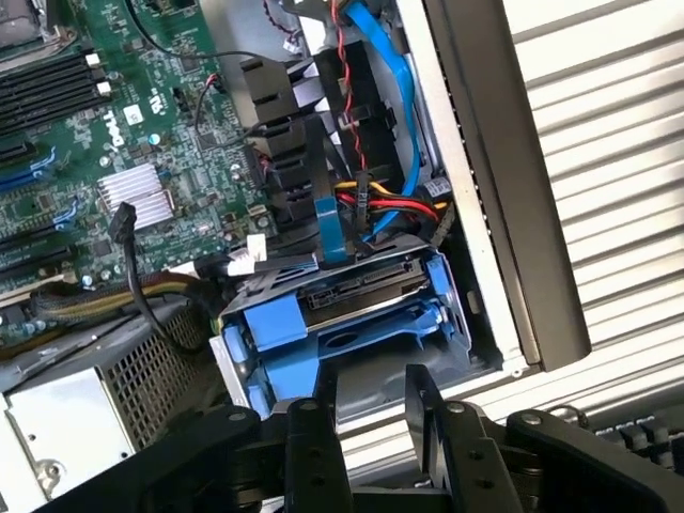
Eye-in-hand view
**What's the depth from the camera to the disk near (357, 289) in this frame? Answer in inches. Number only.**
8.4

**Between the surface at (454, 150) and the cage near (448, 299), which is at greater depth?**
cage near (448, 299)

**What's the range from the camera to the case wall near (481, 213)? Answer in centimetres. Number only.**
19.2

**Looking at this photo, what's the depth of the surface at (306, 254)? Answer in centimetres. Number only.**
27.4

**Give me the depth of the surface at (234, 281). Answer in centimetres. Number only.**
29.2

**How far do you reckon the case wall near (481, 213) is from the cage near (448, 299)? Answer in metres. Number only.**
0.051

